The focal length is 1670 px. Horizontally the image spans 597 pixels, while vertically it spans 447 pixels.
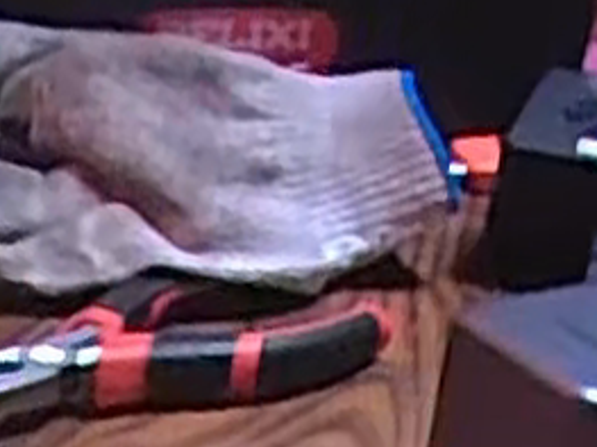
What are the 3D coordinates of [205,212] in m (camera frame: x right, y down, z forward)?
(-0.028, -0.003, 0.508)

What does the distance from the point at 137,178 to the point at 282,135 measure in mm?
61

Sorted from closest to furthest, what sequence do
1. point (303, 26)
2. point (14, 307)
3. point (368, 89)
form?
point (14, 307) → point (368, 89) → point (303, 26)

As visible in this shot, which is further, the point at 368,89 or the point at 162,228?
the point at 368,89

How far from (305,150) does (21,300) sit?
11.3 cm

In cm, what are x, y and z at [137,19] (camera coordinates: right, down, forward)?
(-5.6, -7.1, 57.8)

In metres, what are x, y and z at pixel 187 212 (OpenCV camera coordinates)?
(-0.034, -0.004, 0.507)

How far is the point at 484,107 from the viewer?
842mm

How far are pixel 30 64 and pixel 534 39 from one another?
28.9cm

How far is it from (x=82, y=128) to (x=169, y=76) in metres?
0.03

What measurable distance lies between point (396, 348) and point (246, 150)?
0.09 meters

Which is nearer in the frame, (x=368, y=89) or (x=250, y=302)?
(x=250, y=302)

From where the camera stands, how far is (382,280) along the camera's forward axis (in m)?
0.55

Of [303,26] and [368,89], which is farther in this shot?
[303,26]

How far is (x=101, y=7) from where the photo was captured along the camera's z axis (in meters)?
0.58

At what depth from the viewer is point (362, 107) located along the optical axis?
54.7 centimetres

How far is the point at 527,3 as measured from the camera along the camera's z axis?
2.299 feet

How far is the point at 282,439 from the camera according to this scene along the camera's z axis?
0.44 metres

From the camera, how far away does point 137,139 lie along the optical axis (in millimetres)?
510

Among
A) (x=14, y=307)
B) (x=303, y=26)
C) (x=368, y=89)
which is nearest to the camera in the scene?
(x=14, y=307)

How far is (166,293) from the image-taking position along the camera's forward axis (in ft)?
1.59

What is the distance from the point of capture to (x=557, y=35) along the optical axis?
75.4 cm
